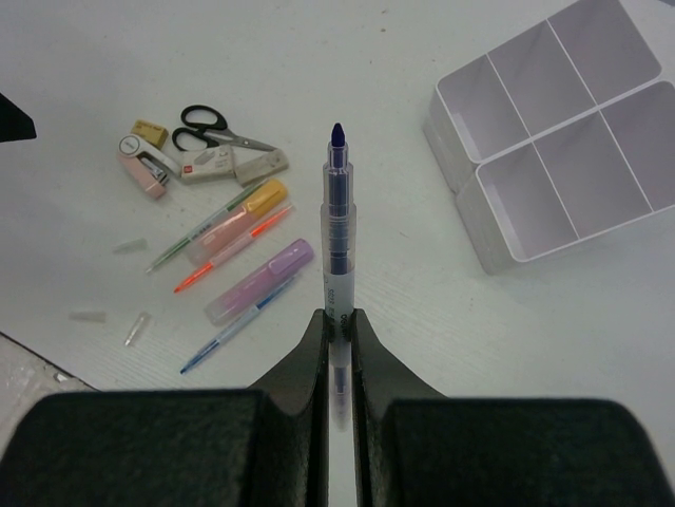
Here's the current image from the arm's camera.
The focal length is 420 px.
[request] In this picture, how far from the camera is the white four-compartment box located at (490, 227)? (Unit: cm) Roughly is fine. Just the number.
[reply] 37
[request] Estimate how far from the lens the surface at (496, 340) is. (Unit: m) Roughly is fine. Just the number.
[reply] 0.40
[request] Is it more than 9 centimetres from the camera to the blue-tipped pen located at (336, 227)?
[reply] Yes.
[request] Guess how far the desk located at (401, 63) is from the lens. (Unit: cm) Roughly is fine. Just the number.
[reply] 48
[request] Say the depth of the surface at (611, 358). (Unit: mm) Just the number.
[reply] 401
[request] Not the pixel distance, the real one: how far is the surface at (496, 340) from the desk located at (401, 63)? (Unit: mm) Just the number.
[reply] 324
